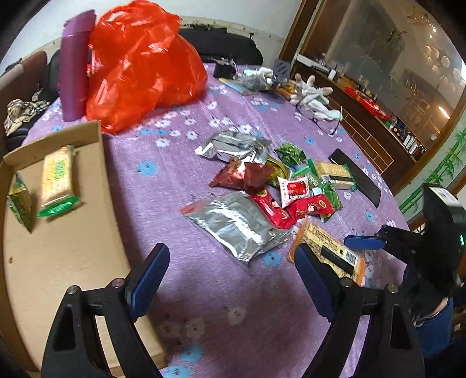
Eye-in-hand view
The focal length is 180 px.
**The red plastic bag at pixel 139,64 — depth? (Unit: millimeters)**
188

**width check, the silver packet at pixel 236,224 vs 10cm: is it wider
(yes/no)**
No

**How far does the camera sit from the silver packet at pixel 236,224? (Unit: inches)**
6.9

